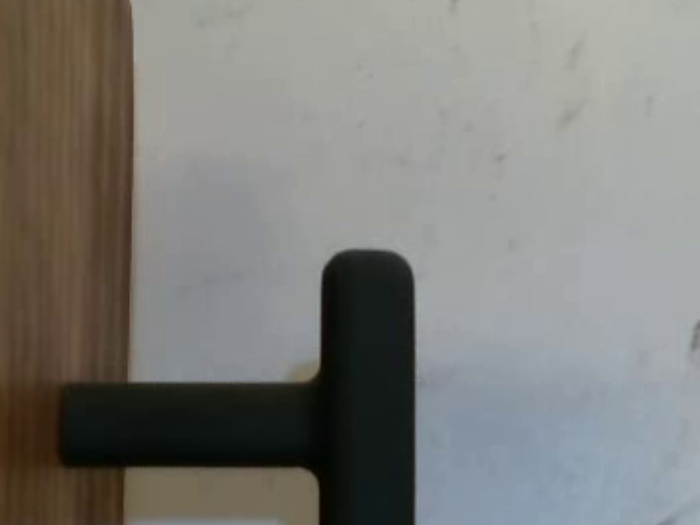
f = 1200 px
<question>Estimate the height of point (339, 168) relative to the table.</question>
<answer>Approx. 0 millimetres</answer>
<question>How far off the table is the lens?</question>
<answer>Approx. 256 millimetres</answer>
